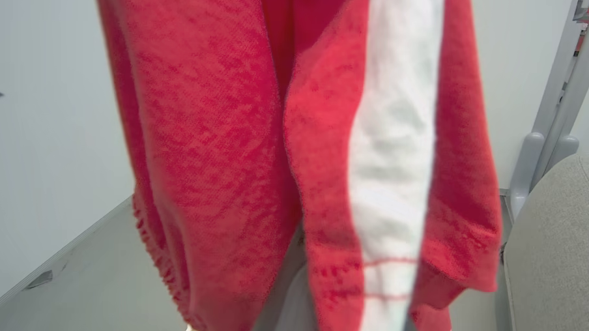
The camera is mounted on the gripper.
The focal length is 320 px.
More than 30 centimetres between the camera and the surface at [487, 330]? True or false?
True
